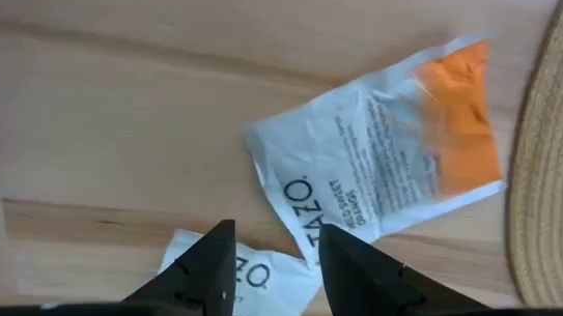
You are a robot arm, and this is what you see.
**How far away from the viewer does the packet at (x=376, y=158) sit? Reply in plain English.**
Along the camera's viewing axis, the packet at (x=376, y=158) is 4.7 in out.

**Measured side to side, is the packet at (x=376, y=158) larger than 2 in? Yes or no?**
yes

